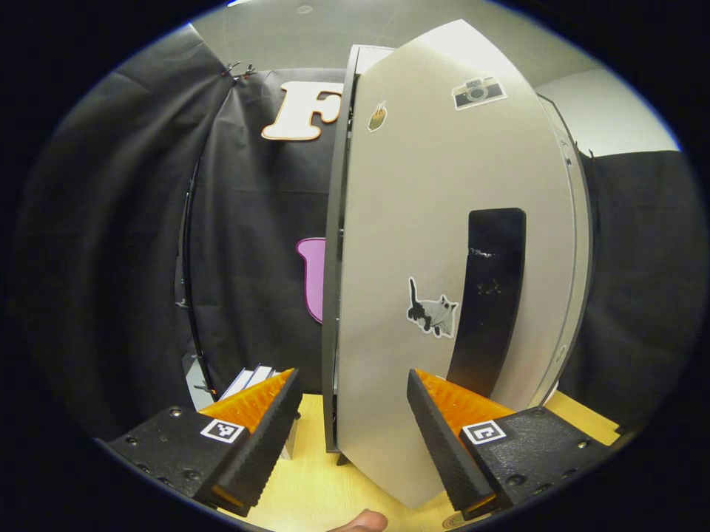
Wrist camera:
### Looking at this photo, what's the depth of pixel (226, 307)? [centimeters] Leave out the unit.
57.6

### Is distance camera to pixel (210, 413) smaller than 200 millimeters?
Yes.

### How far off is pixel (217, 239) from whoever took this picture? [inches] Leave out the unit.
21.7

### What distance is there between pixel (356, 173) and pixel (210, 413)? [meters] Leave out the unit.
0.284

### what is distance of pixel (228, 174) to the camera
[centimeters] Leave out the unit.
54.6

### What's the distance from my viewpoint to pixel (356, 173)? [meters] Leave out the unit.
0.261

